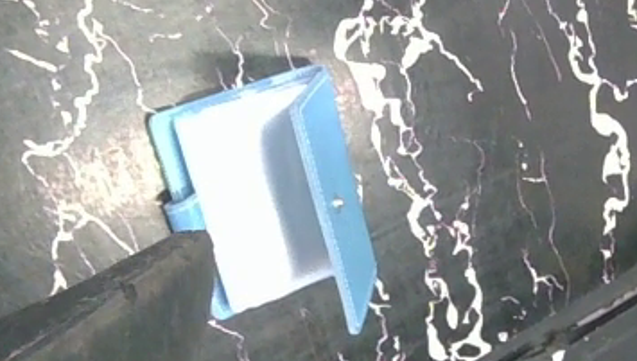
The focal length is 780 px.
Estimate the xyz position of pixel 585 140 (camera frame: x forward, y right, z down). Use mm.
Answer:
(455, 163, -24)

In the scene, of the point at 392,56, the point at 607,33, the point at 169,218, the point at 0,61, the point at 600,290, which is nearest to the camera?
the point at 0,61

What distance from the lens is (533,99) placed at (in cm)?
43.3

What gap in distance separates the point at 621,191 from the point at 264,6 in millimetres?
262

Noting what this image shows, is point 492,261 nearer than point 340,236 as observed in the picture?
No

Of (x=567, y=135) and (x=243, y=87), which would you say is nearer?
(x=243, y=87)

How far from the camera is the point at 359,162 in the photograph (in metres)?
0.399

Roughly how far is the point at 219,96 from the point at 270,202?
0.175ft

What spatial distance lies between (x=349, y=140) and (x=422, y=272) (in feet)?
0.296

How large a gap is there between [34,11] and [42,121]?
0.044 m

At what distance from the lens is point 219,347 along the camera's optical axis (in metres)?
0.393

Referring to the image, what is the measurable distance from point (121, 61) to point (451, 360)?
0.248 metres

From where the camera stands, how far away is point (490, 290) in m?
0.452

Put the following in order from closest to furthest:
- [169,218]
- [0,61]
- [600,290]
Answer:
[0,61] < [169,218] < [600,290]

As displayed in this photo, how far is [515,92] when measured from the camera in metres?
0.426

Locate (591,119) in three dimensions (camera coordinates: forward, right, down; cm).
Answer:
(45.3, 16.6, -3.7)

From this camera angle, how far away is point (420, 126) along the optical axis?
40.8 cm

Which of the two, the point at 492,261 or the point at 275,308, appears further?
the point at 492,261

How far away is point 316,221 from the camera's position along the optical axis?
380 millimetres

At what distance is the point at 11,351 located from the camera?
0.313 ft

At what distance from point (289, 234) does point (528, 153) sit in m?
0.155

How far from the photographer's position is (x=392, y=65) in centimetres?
39.2

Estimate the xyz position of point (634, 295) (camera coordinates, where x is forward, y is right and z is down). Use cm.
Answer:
(50.5, 21.5, 7.9)
